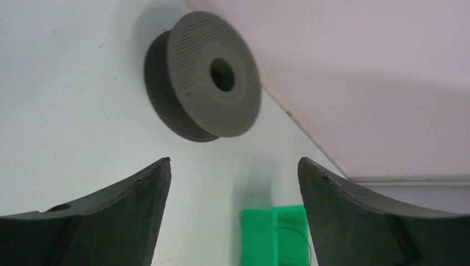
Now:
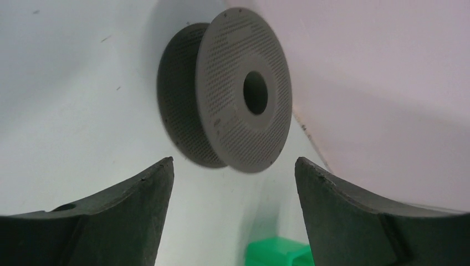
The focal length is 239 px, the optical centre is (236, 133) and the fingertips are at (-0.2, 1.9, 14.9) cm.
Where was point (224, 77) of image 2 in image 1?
[190, 61]
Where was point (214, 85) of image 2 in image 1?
[183, 67]
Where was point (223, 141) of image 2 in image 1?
[196, 109]
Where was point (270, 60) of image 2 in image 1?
[232, 49]
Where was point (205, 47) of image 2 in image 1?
[173, 40]
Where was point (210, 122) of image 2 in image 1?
[183, 94]
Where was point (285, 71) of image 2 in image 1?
[249, 57]
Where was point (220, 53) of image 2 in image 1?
[185, 44]
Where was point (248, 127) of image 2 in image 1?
[219, 99]
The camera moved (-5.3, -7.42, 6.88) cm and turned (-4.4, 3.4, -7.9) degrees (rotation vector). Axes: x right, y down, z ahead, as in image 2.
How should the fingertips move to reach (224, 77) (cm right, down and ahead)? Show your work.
In image 1: (190, 61)
Lens distortion: small
Corrected for the turn = (190, 61) rotated by (4.4, -3.4, 7.9) degrees = (186, 33)
Shift in y = 33 − 77 = -44 px
Pixels from centre = 33 − 133 = -100 px
Depth = (focal length × move down − pixels from centre × move ahead) ÷ shift = (239 × (-7.42) − (-100) × 6.88) ÷ (-44) = (-1773.38 − (-688)) ÷ (-44) = -1085.38 ÷ (-44) = 24.7 cm
Right of the camera = (x − centre x) × depth ÷ focal length = (224 − 236) × 24.7 ÷ 239 = -1.2 cm
Down from the camera = (y − centre y) × depth ÷ focal length = (77 − 133) × 24.7 ÷ 239 = -5.8 cm
Offset = (right, down, depth) − fingertips = (-1.2, -5.8, 24.7) − (-0.2, 1.9, 14.9) = (-1.0, -7.7, 9.8) cm
Between the fingers? no
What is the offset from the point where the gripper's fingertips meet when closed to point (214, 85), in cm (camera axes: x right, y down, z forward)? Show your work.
In image 1: (183, 67)
Lens distortion: small
Corrected for the turn = (183, 67) rotated by (4.4, -3.4, 7.9) degrees = (178, 38)
Shift in y = 38 − 85 = -47 px
Pixels from centre = 38 − 133 = -95 px
Depth = (focal length × move down − pixels from centre × move ahead) ÷ shift = (239 × (-7.42) − (-95) × 6.88) ÷ (-47) = (-1773.38 − (-653.6)) ÷ (-47) = -1119.78 ÷ (-47) = 23.8 cm
Right of the camera = (x − centre x) × depth ÷ focal length = (214 − 236) × 23.8 ÷ 239 = -2.2 cm
Down from the camera = (y − centre y) × depth ÷ focal length = (85 − 133) × 23.8 ÷ 239 = -4.8 cm
Offset = (right, down, depth) − fingertips = (-2.2, -4.8, 23.8) − (-0.2, 1.9, 14.9) = (-2.0, -6.7, 8.9) cm
Between the fingers? no
